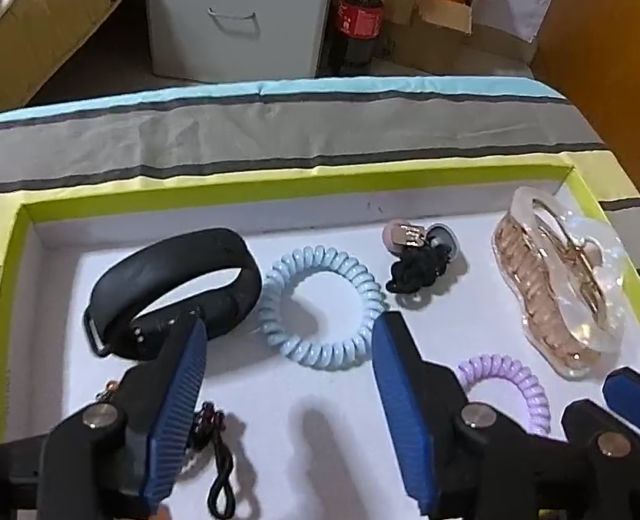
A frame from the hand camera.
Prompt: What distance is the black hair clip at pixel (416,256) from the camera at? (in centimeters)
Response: The distance between the lens and the black hair clip at pixel (416,256) is 20.3 cm.

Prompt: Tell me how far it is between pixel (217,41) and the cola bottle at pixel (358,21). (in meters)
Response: Straight-line distance, pixel (217,41) to the cola bottle at pixel (358,21): 0.310 m.

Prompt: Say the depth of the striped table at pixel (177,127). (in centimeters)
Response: The striped table at pixel (177,127) lies at roughly 24.5 cm from the camera.

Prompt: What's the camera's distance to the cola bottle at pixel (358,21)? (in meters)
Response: Looking through the camera, the cola bottle at pixel (358,21) is about 0.925 m away.

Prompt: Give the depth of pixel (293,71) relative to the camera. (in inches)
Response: The depth of pixel (293,71) is 38.1 in.

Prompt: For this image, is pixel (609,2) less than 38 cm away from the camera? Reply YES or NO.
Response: NO

